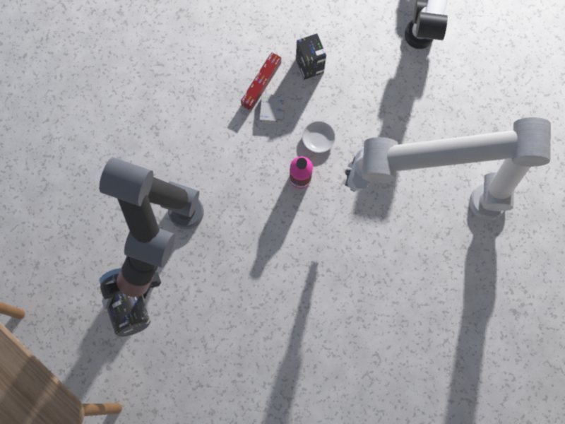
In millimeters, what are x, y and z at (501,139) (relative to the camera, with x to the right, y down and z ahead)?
(488, -162, 1736)

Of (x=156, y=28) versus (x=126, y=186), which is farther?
(x=156, y=28)

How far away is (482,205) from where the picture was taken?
7.257 feet

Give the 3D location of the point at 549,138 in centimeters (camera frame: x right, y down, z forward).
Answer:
(59.1, -16.2, 171.8)

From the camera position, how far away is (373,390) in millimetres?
2123

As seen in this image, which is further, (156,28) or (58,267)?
(156,28)

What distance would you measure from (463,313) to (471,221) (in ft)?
0.87

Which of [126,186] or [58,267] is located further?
[58,267]

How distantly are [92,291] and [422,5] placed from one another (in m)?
1.23

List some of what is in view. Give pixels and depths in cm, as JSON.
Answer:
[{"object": "bottle", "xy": [300, 172], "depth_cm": 214.1}, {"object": "jar", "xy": [125, 309], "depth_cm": 181.5}]

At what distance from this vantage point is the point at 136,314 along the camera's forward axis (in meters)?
1.81

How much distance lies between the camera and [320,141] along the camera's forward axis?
2.29 metres

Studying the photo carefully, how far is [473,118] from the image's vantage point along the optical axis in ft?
7.58

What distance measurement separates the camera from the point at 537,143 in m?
1.70

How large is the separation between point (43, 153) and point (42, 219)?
198mm

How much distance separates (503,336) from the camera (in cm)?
216.0

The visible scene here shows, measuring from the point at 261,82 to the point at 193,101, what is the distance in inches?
8.43

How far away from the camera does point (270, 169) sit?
89.38 inches
